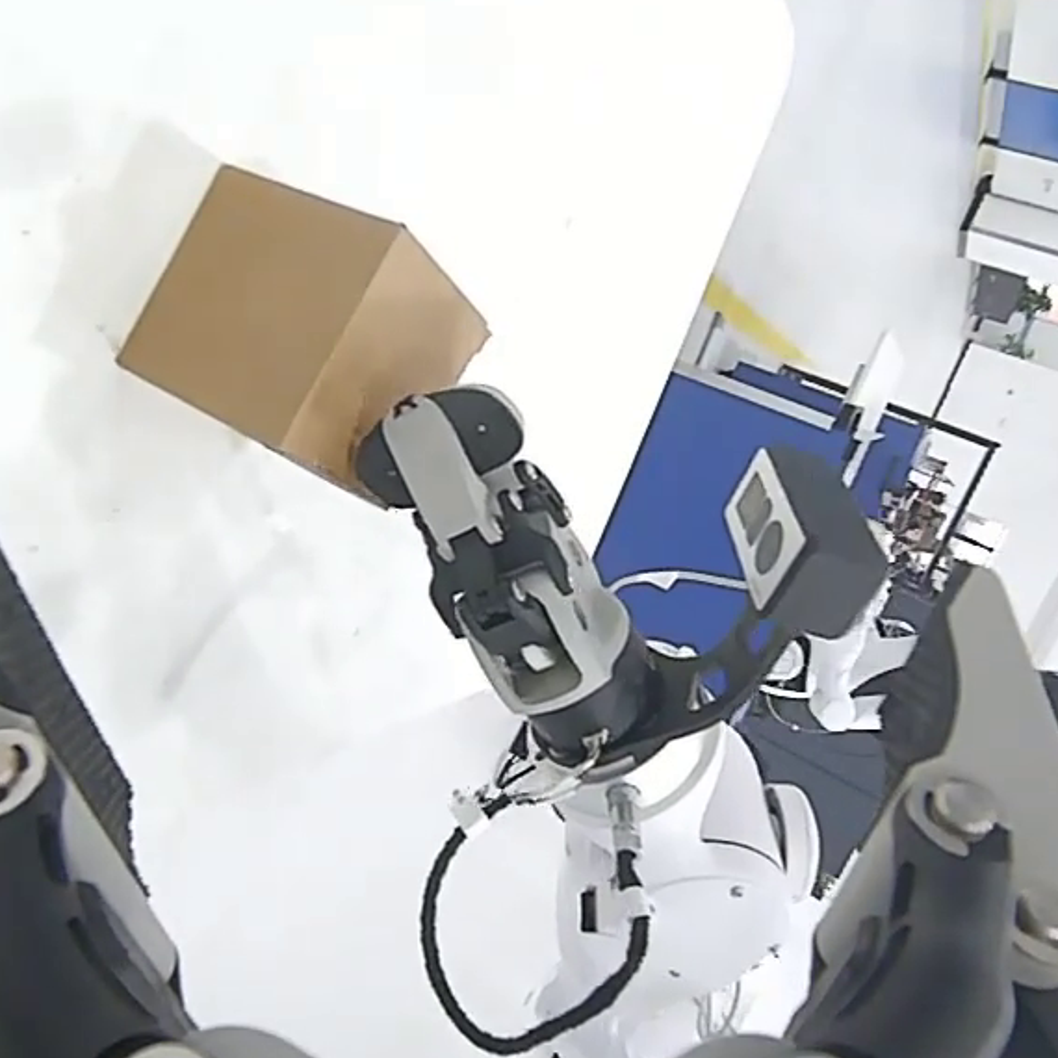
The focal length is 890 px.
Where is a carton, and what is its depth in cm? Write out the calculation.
Pixel: (266, 309)
Opposite edges: (174, 249), (431, 390)
Apparent size = √((431 - 174)² + (390 - 249)²) = 293 px
Actual size ≈ 10.1 cm
Distance from the camera = focal length · actual size / apparent size = 890 · 10.1 / 293 = 30.7 cm
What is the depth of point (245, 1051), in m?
0.064
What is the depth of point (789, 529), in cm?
27.6
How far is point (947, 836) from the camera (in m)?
0.080
